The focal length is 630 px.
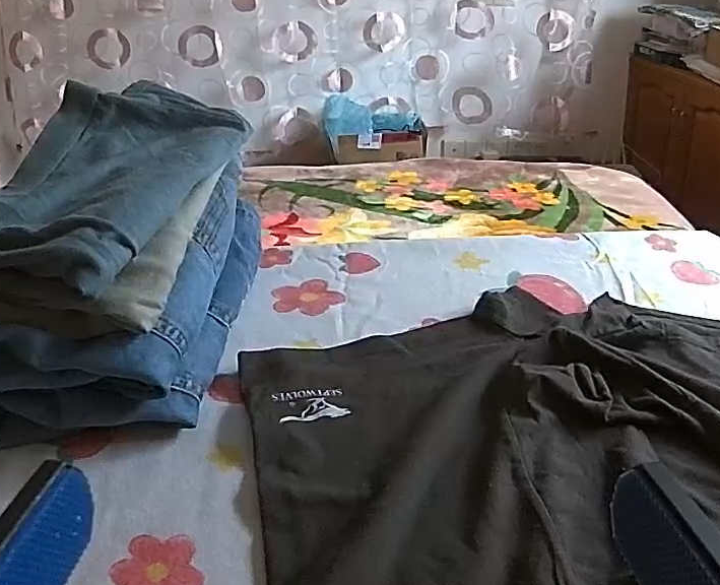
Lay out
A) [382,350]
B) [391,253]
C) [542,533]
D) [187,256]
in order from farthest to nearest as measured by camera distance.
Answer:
[391,253] > [382,350] > [187,256] > [542,533]

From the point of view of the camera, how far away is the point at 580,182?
59.05 inches

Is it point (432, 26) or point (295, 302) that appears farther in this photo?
point (432, 26)

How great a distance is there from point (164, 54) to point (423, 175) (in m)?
1.074

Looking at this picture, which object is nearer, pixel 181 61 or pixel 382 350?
pixel 382 350

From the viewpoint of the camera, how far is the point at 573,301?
468 mm

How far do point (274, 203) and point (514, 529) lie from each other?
118.1cm

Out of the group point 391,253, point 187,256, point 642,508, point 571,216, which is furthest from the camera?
point 571,216

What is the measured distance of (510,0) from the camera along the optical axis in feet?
6.449

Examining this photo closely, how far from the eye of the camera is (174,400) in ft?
1.079

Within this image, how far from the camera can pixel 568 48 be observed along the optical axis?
6.727 ft

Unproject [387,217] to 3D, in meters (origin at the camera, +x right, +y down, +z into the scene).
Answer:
(0.058, -0.157, 1.310)

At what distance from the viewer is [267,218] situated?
4.311 feet

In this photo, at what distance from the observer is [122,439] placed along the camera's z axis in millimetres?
331

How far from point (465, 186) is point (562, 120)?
943 millimetres

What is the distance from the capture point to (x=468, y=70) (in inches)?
82.22

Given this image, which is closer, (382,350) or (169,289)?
(169,289)

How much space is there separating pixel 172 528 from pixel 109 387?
84 mm

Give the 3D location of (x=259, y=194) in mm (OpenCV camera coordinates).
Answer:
(-231, -226, 1415)

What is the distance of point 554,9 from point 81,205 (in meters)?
2.099

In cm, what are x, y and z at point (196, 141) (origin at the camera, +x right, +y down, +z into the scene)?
(-11.0, -10.1, 40.1)

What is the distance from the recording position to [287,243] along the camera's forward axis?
1219 millimetres

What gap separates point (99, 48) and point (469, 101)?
1.322 m
